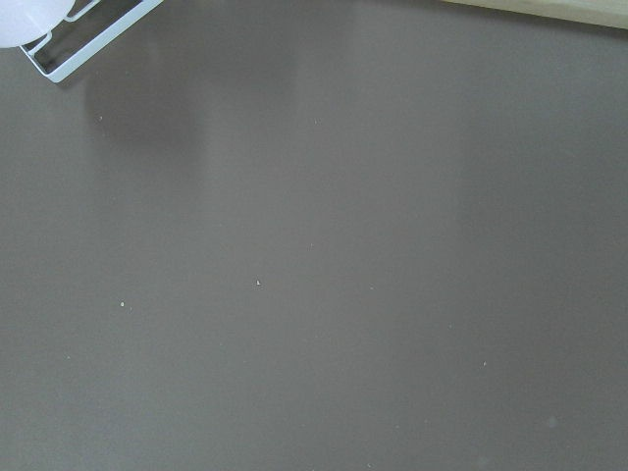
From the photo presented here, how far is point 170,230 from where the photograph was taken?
368 millimetres

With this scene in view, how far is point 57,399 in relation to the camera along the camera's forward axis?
35.9 cm

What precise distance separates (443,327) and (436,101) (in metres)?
0.186

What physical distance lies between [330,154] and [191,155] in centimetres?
11.3

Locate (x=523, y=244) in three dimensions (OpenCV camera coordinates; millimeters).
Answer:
(172, 5, 375)

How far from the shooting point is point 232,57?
0.378 meters

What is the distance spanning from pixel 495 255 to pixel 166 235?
26.8 cm

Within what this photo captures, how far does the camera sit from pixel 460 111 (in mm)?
379

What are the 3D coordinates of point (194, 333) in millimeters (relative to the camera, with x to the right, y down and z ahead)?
(-95, 76, 364)

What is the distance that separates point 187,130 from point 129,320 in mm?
160

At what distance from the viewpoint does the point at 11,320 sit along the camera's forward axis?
36.1 centimetres

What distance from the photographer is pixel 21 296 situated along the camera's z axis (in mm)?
362

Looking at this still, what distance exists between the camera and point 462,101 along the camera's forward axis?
1.247 feet

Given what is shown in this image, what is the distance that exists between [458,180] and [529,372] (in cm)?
16.6

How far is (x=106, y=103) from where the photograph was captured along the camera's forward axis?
37.2cm

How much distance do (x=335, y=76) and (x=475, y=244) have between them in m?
0.181

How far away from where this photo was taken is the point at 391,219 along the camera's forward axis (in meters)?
0.373

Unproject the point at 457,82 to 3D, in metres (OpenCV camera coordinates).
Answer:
(0.119, -0.130, 0.381)
